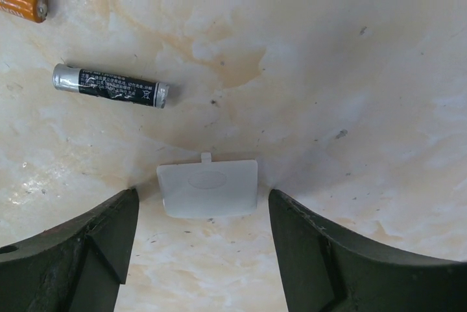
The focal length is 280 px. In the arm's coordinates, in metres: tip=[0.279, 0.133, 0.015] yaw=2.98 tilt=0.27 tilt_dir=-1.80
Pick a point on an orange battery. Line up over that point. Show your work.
Orange battery: pixel (31, 14)
Going straight down, the gripper lands at: (200, 196)
Offset right in the picture: about -0.055 m
Offset up in the picture: about 0.087 m
Picture right, in the arm's axes = (cos(yaw), sin(yaw)) = (cos(2.98), sin(2.98)) = (-0.987, 0.161)
Picture up, in the arm's axes = (-sin(yaw), cos(yaw)) = (-0.161, -0.987)
Move = offset right * picture right + offset up * picture up = -0.055 * (-0.987, 0.161) + 0.087 * (-0.161, -0.987) = (0.040, -0.095) m
New position = tip + move = (0.279, 0.133) + (0.040, -0.095) = (0.319, 0.038) m
Distance to move = sqrt(0.040^2 + (-0.095)^2) = 0.103 m
Lined up before the move (within 0.02 m)? 0.103 >= 0.02, so no
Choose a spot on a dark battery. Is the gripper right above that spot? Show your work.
Dark battery: pixel (115, 87)
Going straight down, the gripper lands at: (200, 196)
Offset right in the picture: about -0.032 m
Offset up in the picture: about 0.063 m
Picture right, in the arm's axes = (cos(yaw), sin(yaw)) = (cos(2.98), sin(2.98)) = (-0.987, 0.161)
Picture up, in the arm's axes = (-sin(yaw), cos(yaw)) = (-0.161, -0.987)
Move = offset right * picture right + offset up * picture up = -0.032 * (-0.987, 0.161) + 0.063 * (-0.161, -0.987) = (0.021, -0.067) m
New position = tip + move = (0.279, 0.133) + (0.021, -0.067) = (0.300, 0.066) m
Distance to move = sqrt(0.021^2 + (-0.067)^2) = 0.070 m
Lined up (within 0.02 m)? 0.070 >= 0.02, so no
